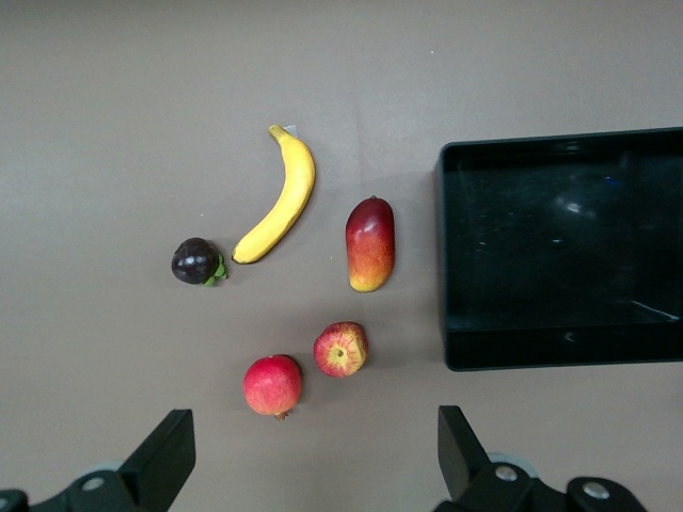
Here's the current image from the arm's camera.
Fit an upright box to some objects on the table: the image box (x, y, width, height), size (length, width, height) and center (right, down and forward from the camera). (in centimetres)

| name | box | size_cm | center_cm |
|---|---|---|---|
| yellow banana | [232, 125, 83, 138] | [18.5, 7.6, 3.6] | [-8.2, -7.3, 55.4] |
| red pomegranate | [243, 354, 59, 66] | [7.6, 7.2, 6.5] | [-8.8, 16.9, 56.6] |

